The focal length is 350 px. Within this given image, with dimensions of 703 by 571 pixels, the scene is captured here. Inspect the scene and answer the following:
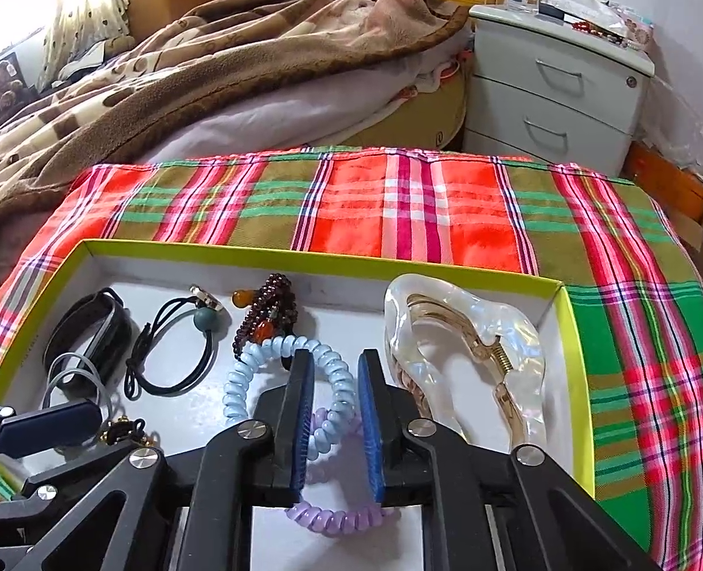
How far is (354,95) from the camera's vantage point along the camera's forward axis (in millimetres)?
494

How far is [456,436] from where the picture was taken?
7.5cm

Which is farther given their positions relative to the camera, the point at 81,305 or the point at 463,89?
the point at 463,89

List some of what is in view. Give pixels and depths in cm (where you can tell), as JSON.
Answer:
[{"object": "brown blanket", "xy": [164, 76]}, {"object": "white nightstand", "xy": [559, 93], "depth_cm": 54.3}, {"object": "blue coil hair tie", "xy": [244, 381]}]

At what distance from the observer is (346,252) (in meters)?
0.196

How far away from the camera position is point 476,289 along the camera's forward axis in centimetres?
15.0

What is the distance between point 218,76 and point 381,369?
19.63 inches

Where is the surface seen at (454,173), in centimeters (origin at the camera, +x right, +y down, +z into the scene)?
(7.4, -7.9, 23.6)

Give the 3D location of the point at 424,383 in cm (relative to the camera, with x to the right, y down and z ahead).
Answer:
(2.4, 3.2, 11.2)

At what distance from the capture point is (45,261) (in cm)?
20.3

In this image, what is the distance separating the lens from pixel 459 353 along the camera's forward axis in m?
0.154

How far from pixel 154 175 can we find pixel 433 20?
653mm

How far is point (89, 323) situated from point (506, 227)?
263 millimetres

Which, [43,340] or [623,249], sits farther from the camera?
[623,249]

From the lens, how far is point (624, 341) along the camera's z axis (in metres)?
0.149

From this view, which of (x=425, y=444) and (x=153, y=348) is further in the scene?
(x=153, y=348)

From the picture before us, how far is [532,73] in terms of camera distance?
553 mm

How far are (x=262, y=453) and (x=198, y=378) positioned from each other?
0.094 metres
